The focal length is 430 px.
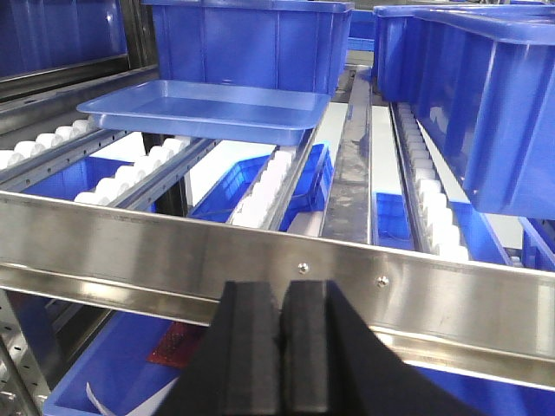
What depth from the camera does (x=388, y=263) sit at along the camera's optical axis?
300mm

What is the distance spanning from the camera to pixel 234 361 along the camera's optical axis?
3.22 inches

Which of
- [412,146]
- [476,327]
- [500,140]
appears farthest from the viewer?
[412,146]

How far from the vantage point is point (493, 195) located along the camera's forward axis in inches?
16.14

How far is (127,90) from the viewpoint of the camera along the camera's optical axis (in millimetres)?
689

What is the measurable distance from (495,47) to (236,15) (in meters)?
0.45

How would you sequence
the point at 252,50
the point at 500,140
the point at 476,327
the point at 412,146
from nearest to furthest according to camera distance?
the point at 476,327
the point at 500,140
the point at 412,146
the point at 252,50

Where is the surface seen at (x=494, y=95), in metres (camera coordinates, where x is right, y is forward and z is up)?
(0.200, 0.391, 0.091)

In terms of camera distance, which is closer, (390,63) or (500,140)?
(500,140)

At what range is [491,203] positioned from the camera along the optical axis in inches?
16.27

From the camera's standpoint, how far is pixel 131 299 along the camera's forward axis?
0.36 metres

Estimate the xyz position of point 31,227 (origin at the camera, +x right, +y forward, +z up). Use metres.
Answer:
(-0.201, 0.356, -0.026)

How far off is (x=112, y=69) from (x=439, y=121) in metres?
0.69

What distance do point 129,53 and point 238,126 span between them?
1.698ft

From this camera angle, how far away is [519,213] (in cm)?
41.1

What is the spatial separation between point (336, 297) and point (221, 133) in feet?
1.54

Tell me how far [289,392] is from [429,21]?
696mm

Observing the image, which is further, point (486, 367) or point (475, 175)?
point (475, 175)

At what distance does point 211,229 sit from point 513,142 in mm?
281

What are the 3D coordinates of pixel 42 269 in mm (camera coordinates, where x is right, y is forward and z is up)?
(-199, 369, -64)

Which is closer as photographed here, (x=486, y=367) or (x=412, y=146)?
(x=486, y=367)

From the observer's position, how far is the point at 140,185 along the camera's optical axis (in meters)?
0.46

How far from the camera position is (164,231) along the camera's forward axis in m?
0.33
